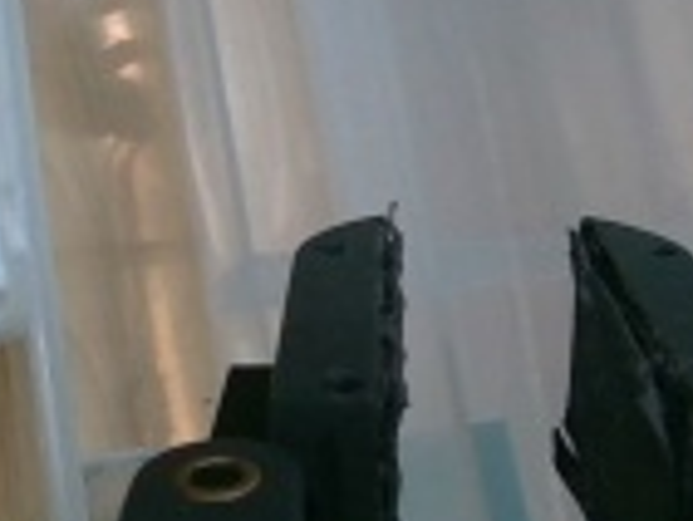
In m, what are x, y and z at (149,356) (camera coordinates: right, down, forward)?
(-0.050, 0.024, 0.275)

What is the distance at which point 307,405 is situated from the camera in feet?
0.256

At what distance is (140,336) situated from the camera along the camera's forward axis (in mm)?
276

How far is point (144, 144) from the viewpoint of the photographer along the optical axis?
29.3 cm

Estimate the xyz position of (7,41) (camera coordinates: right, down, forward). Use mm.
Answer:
(-59, -38, 187)

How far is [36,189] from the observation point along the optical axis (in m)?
0.179

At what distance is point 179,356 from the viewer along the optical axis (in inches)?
10.94

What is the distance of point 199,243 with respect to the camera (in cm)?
28.9

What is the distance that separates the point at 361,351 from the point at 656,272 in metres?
0.029

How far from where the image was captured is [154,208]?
0.946 feet

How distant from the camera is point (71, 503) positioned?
169 mm

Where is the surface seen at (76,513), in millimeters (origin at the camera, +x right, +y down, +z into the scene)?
(-42, 39, 169)

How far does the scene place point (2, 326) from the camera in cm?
17.9
